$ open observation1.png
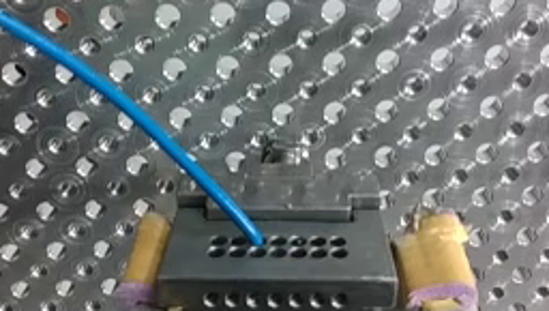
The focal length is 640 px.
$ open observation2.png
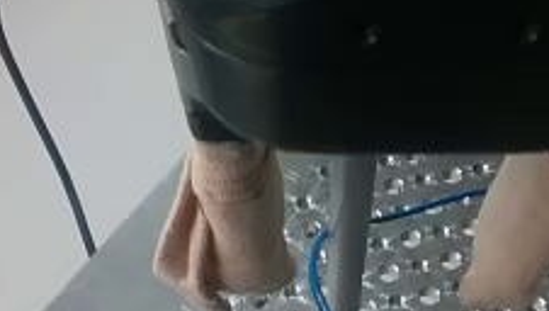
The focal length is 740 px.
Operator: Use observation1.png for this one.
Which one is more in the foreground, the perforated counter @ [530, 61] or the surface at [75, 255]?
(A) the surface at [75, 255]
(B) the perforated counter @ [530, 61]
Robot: B
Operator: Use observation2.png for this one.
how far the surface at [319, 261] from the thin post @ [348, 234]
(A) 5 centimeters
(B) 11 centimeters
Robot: B
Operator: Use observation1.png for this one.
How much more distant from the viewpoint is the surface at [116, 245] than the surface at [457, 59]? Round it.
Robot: 4 centimeters.
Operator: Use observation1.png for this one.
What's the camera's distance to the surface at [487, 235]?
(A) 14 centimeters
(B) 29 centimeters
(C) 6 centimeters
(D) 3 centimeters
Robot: B
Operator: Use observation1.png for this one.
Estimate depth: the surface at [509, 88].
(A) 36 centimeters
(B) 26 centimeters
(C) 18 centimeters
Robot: B
